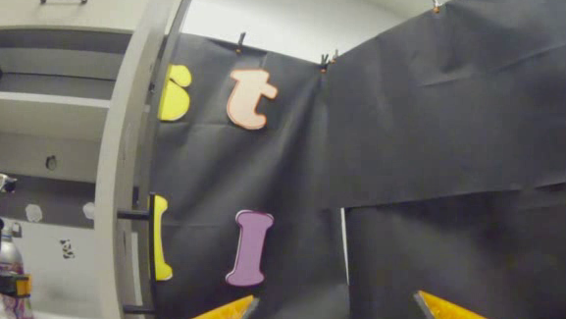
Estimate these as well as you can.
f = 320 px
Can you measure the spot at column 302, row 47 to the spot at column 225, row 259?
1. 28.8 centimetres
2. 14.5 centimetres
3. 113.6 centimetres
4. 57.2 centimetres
3

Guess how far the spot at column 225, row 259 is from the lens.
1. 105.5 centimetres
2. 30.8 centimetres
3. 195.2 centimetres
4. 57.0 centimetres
1

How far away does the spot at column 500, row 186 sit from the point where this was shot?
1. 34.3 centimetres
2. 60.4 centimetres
2

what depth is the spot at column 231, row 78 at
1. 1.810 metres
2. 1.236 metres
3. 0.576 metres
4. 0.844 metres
2

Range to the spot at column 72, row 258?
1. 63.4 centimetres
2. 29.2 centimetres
1

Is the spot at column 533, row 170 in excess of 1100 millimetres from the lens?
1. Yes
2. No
2

